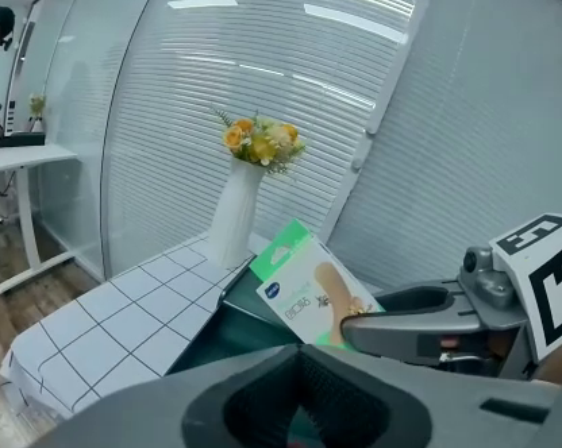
[request] Given the point at 138,258 and the bandage box at 308,288, return the one farther from the camera.
[reply] the point at 138,258
[request] If I drew a straight line from the point at 301,253 to the bandage box at 308,288, how long would it be? Answer in cm.
[reply] about 3.0 cm
[request] For the point at 177,255 and the point at 326,335, whose distance to the camera is larger?
[reply] the point at 177,255
[request] Let me know the depth of the point at 431,184. Answer in cm.
[reply] about 53.6 cm
[request] For this image, is the point at 319,297 less than 30 cm away from the camera? Return a boolean.
[reply] true
